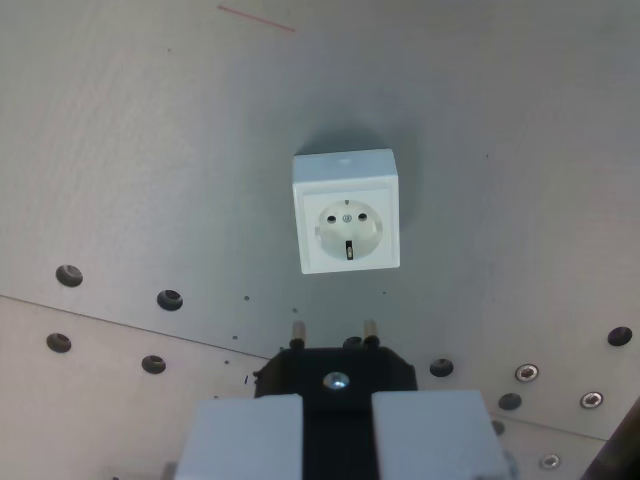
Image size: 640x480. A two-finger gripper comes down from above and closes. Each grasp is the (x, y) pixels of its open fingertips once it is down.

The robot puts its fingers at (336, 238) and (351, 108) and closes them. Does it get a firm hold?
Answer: No

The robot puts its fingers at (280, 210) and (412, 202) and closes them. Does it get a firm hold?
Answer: Yes

